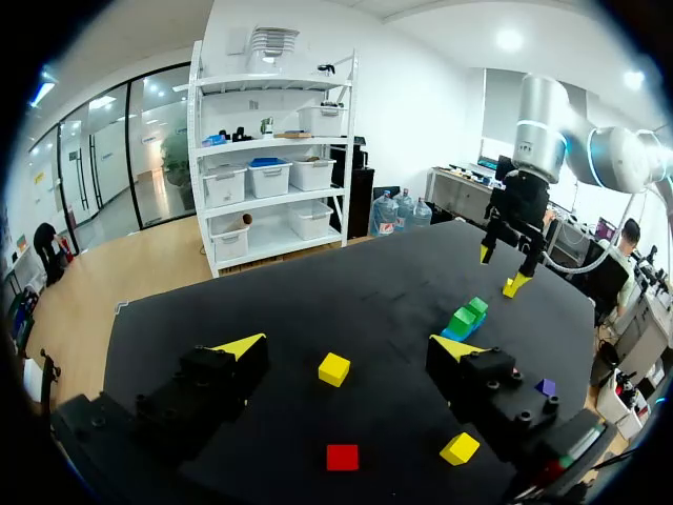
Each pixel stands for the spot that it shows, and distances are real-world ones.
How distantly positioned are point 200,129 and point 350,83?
3.938ft

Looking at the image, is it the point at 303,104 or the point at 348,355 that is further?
the point at 303,104

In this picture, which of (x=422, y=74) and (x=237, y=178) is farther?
(x=422, y=74)

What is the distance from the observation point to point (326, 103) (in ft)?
4.09

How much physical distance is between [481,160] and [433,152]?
2.793 ft

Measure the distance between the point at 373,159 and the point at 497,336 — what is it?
2285 mm

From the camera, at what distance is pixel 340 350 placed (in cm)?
30.4

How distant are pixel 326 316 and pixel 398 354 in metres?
0.13

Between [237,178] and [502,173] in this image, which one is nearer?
[237,178]

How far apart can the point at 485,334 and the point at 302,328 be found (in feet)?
1.07

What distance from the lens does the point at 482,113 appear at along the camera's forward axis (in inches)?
90.03

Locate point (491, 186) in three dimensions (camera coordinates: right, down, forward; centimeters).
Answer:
(164.6, -79.9, 203.5)

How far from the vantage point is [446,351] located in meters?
0.09

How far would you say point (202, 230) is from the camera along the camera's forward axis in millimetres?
1237

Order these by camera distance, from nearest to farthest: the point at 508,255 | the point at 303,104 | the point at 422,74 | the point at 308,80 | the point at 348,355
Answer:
the point at 348,355
the point at 508,255
the point at 308,80
the point at 303,104
the point at 422,74

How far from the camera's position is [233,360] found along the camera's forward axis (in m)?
0.07

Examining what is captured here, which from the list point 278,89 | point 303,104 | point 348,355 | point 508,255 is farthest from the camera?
point 303,104

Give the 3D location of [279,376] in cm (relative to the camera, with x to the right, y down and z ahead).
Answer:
(-9.0, 15.9, 25.6)

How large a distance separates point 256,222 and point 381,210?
1.18 m

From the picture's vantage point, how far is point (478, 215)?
2.81 metres

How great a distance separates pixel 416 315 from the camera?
14.77 inches

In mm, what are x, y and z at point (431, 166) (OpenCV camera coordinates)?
(1157, -1229, 2683)

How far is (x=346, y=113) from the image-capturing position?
1.39 metres
